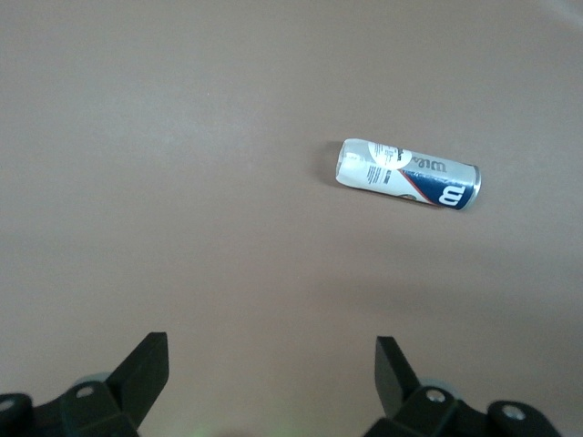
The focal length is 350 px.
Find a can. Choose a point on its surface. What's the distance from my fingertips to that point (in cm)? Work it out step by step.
Where the fingertips would meet: pixel (272, 355), depth ≈ 16.4 cm
Can: pixel (369, 166), depth ≈ 53.1 cm
Ahead = object depth − fingertip depth = 53.1 − 16.4 = 36.7 cm
Right of the fingertips ≈ 12.3 cm
Down from the fingertips ≈ -14.7 cm
Total distance = √(ahead² + right² + down²) = √(36.7² + 12.3² + (-14.7)²) = 41.4 cm
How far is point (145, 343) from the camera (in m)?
0.14
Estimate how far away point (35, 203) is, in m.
0.61
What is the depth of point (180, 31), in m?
0.57
